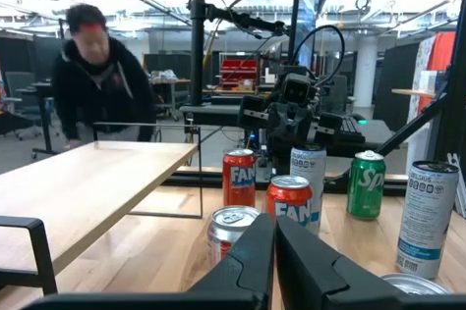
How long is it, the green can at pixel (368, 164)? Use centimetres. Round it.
Best guess, 13 cm.
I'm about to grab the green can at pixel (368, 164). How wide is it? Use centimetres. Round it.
Somewhere near 6 cm.
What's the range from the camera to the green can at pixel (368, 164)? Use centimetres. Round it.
I'd estimate 58 cm.
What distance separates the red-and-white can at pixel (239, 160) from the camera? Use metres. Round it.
It's 0.60 m away.
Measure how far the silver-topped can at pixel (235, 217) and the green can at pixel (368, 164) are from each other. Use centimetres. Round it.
Somewhere around 34 cm.
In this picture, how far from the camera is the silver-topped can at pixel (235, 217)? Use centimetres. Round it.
It's roughly 34 cm from the lens.
